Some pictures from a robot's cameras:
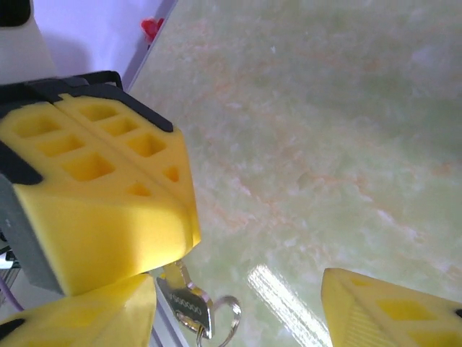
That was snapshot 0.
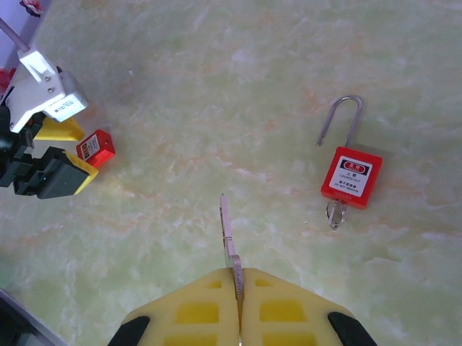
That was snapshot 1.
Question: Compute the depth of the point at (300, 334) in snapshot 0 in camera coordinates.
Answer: 260mm

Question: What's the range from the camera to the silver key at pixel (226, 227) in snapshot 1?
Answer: 101mm

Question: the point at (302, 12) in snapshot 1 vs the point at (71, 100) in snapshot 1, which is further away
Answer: the point at (302, 12) in snapshot 1

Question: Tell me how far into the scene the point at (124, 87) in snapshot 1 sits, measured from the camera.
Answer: 414mm

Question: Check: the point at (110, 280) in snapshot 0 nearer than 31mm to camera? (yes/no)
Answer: no

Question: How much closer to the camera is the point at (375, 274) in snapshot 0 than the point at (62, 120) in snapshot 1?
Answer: 63mm

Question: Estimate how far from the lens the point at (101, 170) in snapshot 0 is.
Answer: 76mm

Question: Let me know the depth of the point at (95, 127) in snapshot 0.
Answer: 85mm

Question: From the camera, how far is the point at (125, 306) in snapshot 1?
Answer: 314mm

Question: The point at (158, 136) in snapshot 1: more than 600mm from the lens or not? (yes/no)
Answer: no

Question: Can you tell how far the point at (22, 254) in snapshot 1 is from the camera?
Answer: 402mm

